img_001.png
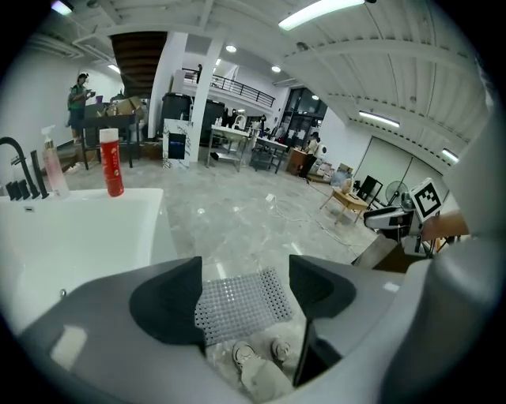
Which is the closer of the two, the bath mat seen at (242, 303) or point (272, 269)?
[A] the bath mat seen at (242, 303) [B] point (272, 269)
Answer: [A]
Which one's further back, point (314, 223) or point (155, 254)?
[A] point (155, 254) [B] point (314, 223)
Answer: [B]
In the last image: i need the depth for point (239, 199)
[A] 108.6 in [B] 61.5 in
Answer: [B]
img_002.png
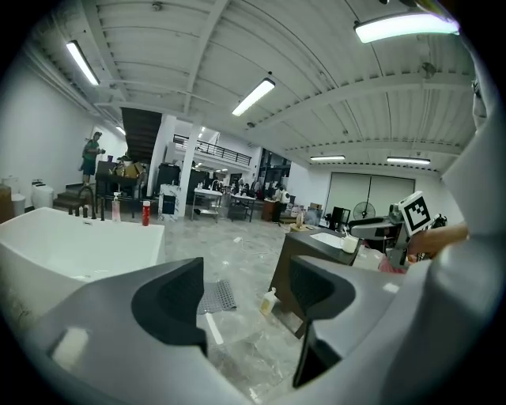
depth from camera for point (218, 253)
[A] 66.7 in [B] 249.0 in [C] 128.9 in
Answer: [A]
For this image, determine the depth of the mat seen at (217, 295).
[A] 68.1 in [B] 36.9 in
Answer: [B]
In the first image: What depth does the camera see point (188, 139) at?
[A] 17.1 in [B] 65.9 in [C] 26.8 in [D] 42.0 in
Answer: [B]
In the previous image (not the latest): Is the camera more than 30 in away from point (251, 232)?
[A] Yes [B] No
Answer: [A]
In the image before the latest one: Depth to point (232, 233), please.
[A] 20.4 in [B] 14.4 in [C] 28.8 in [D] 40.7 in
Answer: [D]
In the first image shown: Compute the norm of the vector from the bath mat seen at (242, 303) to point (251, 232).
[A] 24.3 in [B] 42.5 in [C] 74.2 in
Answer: [A]
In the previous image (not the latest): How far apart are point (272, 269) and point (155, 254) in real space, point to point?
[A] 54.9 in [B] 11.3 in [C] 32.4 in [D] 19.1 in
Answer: [C]
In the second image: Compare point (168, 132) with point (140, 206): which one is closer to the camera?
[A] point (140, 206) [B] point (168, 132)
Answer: [A]
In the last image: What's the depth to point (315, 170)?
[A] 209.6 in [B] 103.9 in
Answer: [A]
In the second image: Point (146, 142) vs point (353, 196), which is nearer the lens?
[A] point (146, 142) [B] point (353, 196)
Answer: [A]
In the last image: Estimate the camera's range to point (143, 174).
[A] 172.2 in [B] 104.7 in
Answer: [B]
